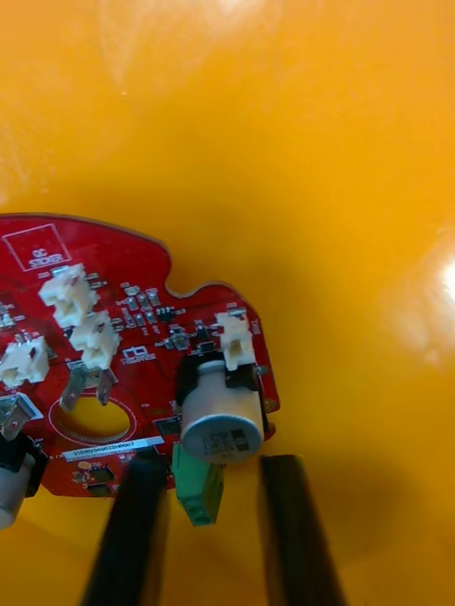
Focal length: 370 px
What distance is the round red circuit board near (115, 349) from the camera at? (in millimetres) 73mm
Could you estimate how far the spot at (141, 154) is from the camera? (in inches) 2.8in
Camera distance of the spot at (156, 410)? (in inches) 3.6in
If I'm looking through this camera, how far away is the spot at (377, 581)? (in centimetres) 12.3cm
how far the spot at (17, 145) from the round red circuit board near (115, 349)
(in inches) 1.7in
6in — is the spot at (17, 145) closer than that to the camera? Yep
